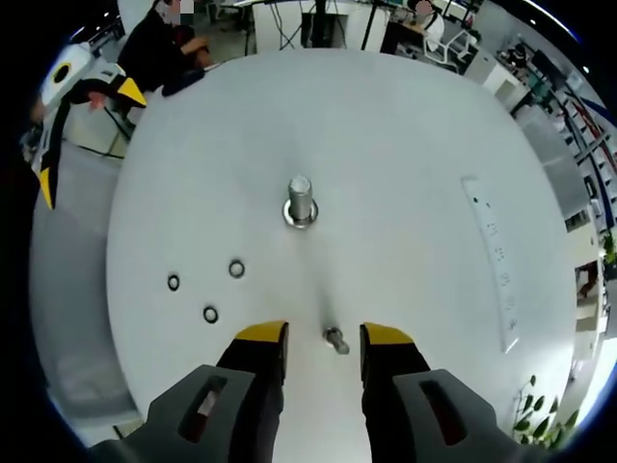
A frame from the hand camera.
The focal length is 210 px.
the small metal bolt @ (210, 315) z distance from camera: 7.1 inches.
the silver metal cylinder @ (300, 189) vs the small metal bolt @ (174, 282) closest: The silver metal cylinder.
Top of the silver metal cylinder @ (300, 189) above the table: 2.6 inches.
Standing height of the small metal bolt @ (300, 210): 2.6 inches.
